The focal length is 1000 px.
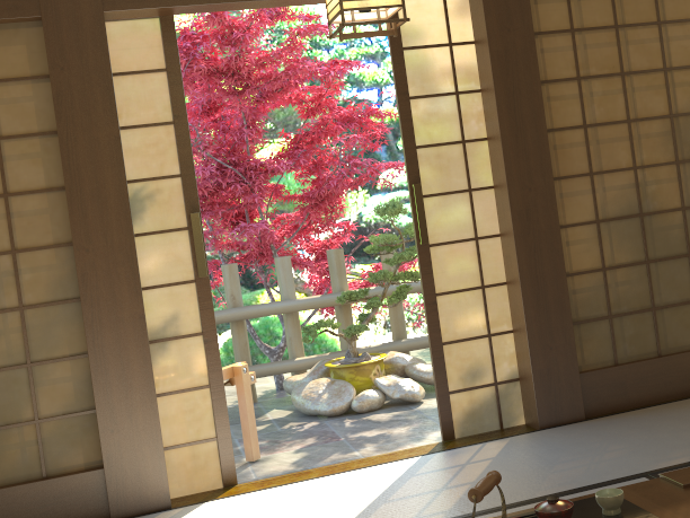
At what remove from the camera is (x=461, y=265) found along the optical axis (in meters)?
5.07

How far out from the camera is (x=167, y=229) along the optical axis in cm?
476

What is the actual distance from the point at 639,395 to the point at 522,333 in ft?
2.40

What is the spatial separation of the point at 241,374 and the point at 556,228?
1.92 m

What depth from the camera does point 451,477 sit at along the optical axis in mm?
4363

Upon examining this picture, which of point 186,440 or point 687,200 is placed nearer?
point 186,440

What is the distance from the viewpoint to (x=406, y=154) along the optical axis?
4.98 meters

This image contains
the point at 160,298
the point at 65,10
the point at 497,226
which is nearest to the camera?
the point at 65,10

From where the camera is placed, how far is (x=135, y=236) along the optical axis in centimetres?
473

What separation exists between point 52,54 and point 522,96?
7.23 feet

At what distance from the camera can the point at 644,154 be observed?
5.15m

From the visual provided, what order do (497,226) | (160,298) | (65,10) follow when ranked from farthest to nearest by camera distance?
(497,226)
(160,298)
(65,10)

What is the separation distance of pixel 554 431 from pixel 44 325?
2.42 metres

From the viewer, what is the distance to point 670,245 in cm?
519

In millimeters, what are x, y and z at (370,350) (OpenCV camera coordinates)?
(193, 680, 7529)

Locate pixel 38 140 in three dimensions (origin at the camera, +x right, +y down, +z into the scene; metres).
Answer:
(-1.35, -0.53, 4.53)

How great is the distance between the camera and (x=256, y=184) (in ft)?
25.1

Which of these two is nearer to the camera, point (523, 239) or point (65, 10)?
point (65, 10)

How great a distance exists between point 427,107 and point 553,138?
0.66 m

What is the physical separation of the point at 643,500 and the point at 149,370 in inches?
99.6

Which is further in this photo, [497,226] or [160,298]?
[497,226]

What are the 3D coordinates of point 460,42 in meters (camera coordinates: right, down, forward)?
(0.59, -1.11, 5.03)

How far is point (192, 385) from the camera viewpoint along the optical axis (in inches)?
189
